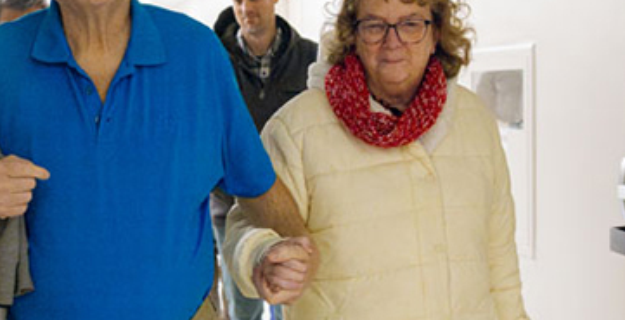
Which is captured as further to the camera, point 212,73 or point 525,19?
point 525,19

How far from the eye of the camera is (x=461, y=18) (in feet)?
7.00

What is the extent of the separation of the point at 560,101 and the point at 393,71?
215 centimetres

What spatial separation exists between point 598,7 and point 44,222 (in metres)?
2.58

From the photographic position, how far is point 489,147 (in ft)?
6.86

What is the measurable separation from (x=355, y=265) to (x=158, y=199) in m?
0.43

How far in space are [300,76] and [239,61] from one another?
218 mm

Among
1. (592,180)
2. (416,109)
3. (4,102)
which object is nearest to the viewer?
(4,102)

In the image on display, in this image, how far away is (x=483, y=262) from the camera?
2.05 metres

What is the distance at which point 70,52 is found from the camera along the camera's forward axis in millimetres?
1680

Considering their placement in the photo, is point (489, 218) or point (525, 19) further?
point (525, 19)

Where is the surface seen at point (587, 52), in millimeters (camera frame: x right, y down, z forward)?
(970, -377, 3792)

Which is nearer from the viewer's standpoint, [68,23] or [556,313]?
[68,23]

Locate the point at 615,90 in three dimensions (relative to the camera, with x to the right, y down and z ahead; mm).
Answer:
(1021, -231, 3623)

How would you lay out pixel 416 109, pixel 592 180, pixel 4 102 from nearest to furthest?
pixel 4 102 < pixel 416 109 < pixel 592 180

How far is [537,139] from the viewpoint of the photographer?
4.17 meters

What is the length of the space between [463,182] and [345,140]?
0.24 m

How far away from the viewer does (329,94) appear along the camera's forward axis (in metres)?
2.01

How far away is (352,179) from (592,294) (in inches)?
84.5

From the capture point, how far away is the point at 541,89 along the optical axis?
163 inches

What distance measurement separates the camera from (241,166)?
1837mm

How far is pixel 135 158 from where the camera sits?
1679 millimetres

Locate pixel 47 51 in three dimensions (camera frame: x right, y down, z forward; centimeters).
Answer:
(-43, -18, 168)
